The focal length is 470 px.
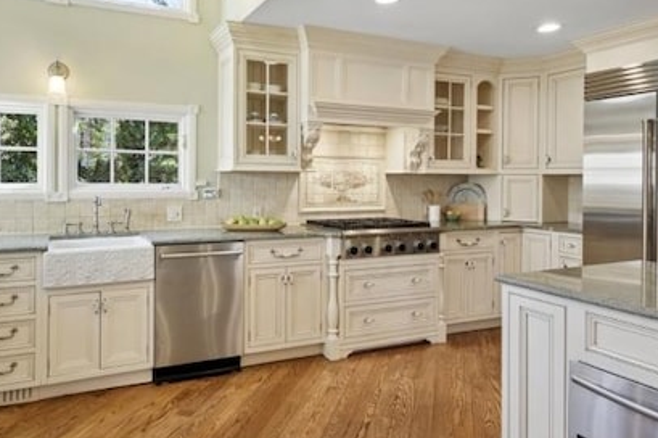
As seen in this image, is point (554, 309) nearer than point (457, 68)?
Yes

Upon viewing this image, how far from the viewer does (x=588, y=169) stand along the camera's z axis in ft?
12.5

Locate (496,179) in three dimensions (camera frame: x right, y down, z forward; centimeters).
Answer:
(159, -41, 487)

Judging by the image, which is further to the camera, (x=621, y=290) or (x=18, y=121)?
(x=18, y=121)

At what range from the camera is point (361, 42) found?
370 centimetres

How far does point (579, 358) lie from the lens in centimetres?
187

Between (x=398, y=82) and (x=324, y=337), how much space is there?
83.7 inches

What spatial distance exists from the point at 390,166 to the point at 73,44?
286 centimetres

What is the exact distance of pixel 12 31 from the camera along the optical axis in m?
2.84

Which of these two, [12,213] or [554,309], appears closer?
[554,309]

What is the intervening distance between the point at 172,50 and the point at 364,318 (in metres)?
2.53

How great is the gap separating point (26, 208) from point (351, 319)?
2469 millimetres

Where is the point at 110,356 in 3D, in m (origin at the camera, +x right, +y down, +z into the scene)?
(-1.36, 0.85, 2.83)

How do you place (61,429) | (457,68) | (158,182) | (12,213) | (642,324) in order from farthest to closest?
1. (457,68)
2. (158,182)
3. (12,213)
4. (61,429)
5. (642,324)

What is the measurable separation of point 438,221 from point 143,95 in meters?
2.80

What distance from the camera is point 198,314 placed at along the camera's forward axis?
309 cm

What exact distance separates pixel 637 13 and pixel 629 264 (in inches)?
77.6

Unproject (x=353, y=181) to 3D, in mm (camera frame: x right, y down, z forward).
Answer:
(196, -356, 4367)

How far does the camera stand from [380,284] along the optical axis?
12.5 feet

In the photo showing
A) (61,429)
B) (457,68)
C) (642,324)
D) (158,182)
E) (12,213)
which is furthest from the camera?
(457,68)

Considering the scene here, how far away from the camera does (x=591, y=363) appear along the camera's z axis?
1840 mm

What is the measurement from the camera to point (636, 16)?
11.3 ft

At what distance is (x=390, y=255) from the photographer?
3809 millimetres
